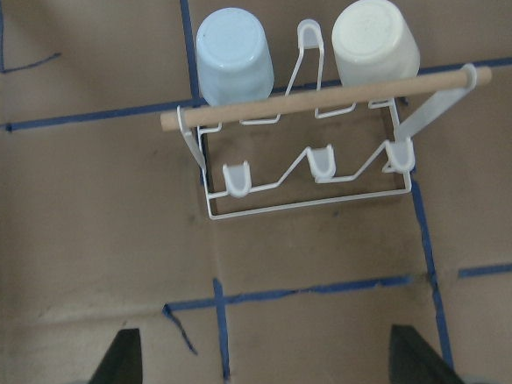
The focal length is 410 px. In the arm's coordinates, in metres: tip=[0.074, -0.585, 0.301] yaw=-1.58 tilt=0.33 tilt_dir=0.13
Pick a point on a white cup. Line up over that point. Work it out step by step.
White cup: at (236, 74)
Spot straight below the gripper: (259, 299)
Offset right in the image ≈ -0.014 m
Offset up in the image ≈ 0.185 m
Image right, in the arm's axes = (cos(yaw), sin(yaw)) = (cos(-1.58), sin(-1.58)) = (-0.009, -1.000)
Image up, in the arm's axes = (-sin(yaw), cos(yaw)) = (1.000, -0.009)
Move = offset right * image right + offset up * image up = -0.014 * (-0.009, -1.000) + 0.185 * (1.000, -0.009) = (0.185, 0.012) m
Goal = tip + move = (0.074, -0.585) + (0.185, 0.012) = (0.259, -0.573) m
Distance to move = sqrt(0.185^2 + 0.012^2) = 0.185 m
Lined up to begin with (within 0.02 m)? 0.185 >= 0.02, so no
